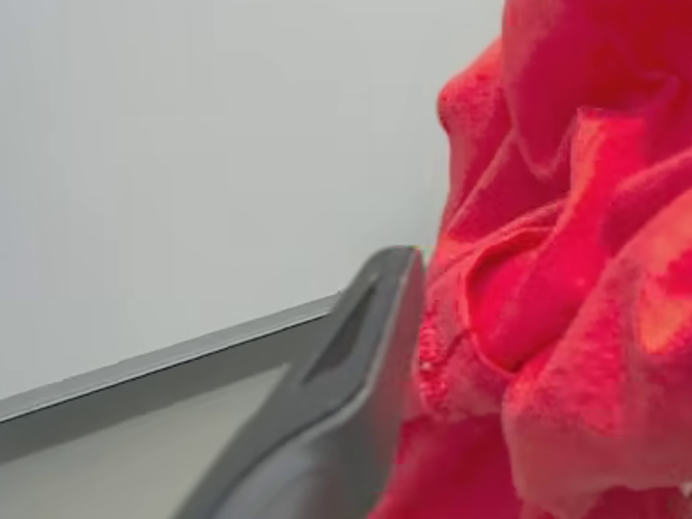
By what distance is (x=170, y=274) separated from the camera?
28.08 inches

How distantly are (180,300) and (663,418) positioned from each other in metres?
0.647

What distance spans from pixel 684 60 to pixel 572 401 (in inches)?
2.30

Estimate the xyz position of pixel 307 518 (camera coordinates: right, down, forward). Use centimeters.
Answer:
(-0.3, 2.3, 7.9)

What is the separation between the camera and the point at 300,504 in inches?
3.08

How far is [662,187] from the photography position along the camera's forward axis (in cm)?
11.6

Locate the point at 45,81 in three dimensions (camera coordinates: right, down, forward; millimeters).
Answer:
(-187, -116, 594)

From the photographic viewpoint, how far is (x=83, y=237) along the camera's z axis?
66.3cm

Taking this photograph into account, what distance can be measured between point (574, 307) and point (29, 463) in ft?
2.315

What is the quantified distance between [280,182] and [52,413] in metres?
0.287

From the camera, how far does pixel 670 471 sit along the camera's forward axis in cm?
11.1

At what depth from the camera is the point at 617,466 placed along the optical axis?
4.48 inches

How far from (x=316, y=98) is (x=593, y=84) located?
569mm

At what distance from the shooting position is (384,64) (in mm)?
704

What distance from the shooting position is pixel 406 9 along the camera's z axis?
686 mm

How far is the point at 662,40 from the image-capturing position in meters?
0.127

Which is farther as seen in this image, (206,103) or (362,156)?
(362,156)

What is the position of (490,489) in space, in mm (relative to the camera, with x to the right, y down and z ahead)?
(28, 44, 159)

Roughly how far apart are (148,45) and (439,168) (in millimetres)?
285
